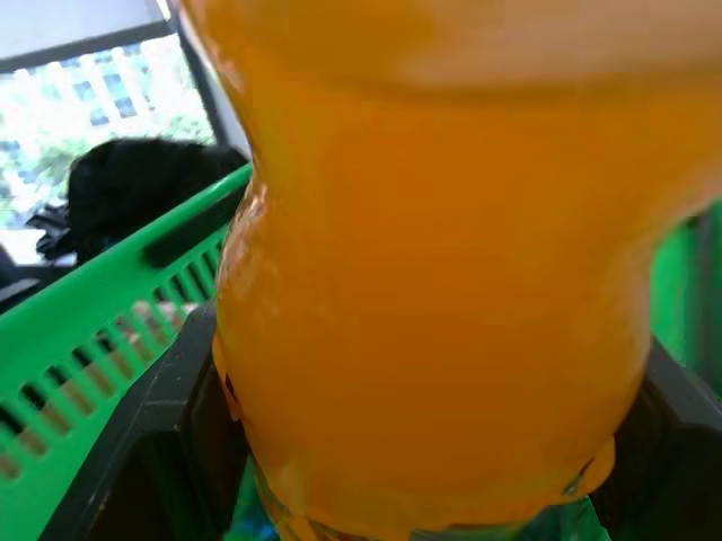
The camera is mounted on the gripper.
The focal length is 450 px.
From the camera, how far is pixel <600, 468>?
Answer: Roughly 2.6 inches.
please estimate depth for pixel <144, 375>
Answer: Roughly 2.6 inches.
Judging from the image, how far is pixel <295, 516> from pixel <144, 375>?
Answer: Roughly 1.3 inches.
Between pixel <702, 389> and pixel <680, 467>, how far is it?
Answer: Roughly 0.5 inches.
